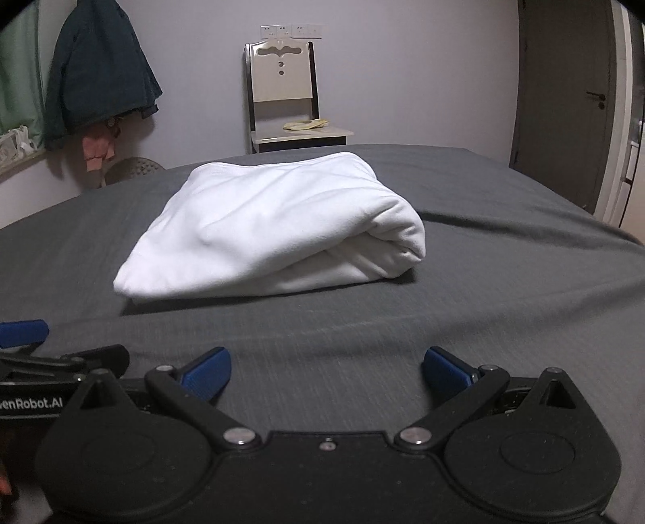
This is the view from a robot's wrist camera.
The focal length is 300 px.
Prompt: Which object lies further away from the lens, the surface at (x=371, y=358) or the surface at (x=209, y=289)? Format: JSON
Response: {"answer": "surface at (x=209, y=289)"}

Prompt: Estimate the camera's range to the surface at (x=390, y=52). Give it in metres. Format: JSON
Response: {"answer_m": 1.537}

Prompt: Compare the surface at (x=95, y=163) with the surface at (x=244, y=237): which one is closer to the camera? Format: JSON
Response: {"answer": "surface at (x=244, y=237)"}

